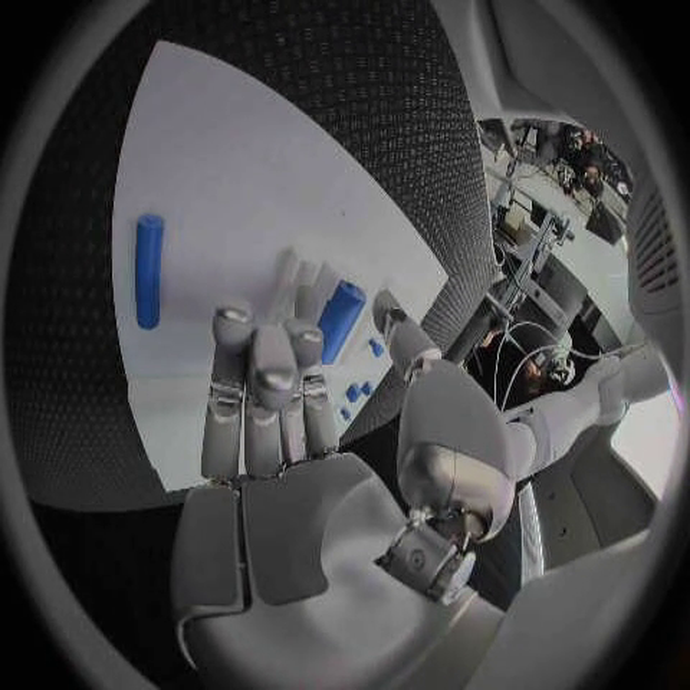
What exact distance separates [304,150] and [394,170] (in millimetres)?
82

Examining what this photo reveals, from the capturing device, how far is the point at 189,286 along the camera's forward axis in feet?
0.322

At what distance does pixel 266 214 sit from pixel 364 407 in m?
0.390

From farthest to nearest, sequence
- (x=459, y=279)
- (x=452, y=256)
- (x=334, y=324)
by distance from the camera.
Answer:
(x=459, y=279) > (x=452, y=256) > (x=334, y=324)

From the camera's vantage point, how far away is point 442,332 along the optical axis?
1.492ft

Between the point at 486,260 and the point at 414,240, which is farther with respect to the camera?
the point at 486,260

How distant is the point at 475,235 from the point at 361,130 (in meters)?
0.282

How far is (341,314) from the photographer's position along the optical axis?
0.503 feet

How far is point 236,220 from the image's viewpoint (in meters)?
0.095

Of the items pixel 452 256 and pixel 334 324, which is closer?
pixel 334 324

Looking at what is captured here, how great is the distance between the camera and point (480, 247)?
311 millimetres

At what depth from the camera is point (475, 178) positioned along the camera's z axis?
0.185 metres

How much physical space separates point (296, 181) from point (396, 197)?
0.095 meters

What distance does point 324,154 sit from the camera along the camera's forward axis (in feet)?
0.323

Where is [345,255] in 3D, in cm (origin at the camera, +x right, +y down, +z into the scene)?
(0.5, -5.9, 15.5)

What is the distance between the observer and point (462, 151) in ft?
0.487

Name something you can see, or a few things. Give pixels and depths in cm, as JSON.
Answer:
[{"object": "blue cylindrical peg", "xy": [339, 318], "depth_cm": 15.5}]

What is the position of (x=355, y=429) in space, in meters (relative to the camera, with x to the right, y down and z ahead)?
(0.044, 0.189, 0.510)
